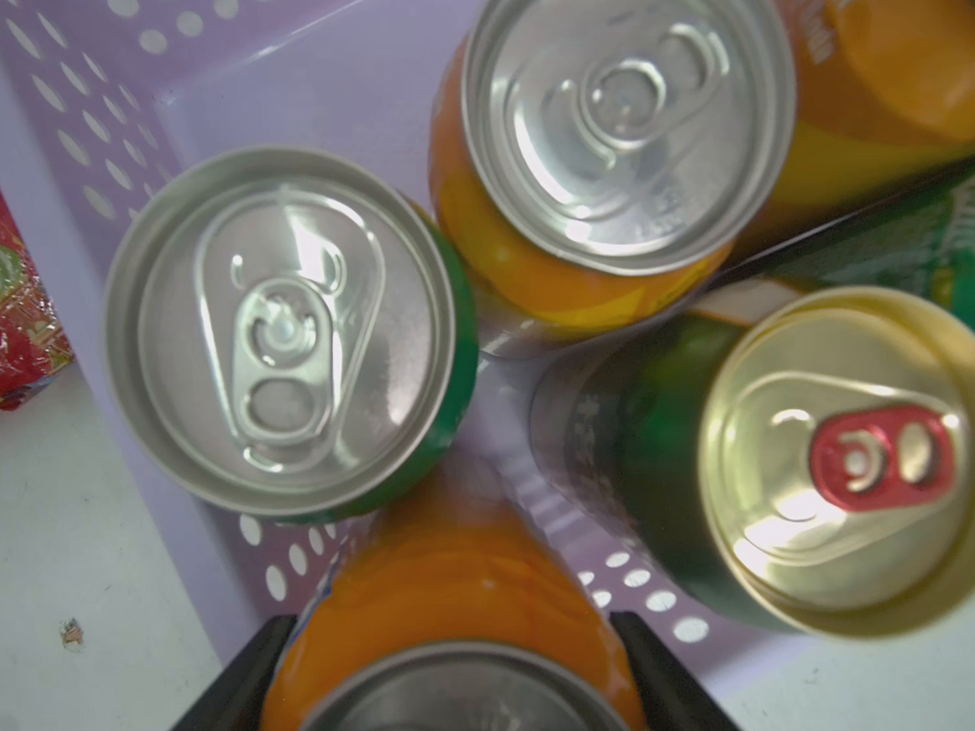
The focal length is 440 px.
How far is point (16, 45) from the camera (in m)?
0.114
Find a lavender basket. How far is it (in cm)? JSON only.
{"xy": [125, 63], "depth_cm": 16.1}
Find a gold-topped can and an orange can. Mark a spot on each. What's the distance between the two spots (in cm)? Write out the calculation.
Gold-topped can: pixel (795, 441), depth ≈ 7.6 cm
Orange can: pixel (615, 104), depth ≈ 7.8 cm
Offset across the image ≈ 6.3 cm
Depth offset = 7.8 - 7.6 = 0.2 cm
Distance = √(offset across the image² + depth offset²) = √(6.3² + 0.2²) = 6.3 cm
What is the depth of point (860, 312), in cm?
7.9
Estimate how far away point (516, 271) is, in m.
0.082
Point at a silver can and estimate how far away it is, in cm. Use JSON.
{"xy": [292, 339], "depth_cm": 7.2}
